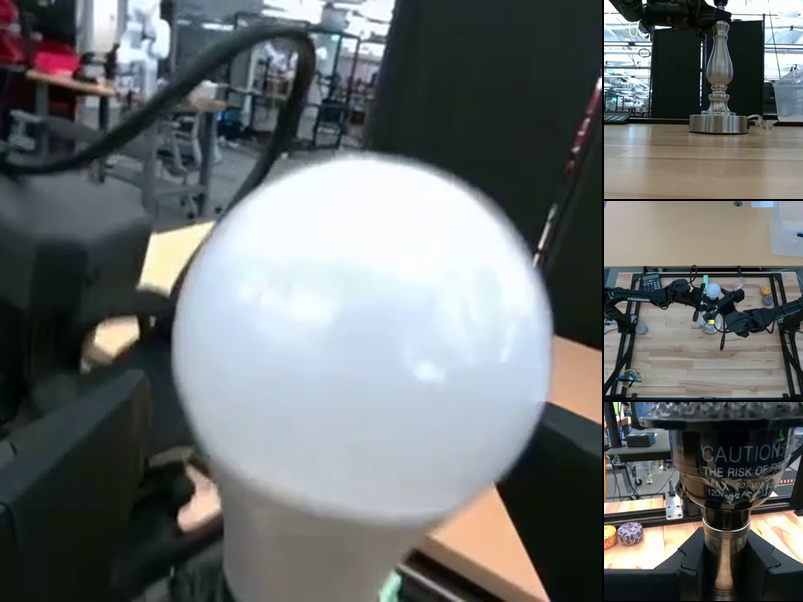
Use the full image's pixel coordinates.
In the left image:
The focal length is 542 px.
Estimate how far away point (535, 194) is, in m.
1.117
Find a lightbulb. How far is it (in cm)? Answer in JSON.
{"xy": [362, 335], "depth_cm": 6.7}
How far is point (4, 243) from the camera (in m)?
0.179
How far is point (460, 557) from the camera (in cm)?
54.5
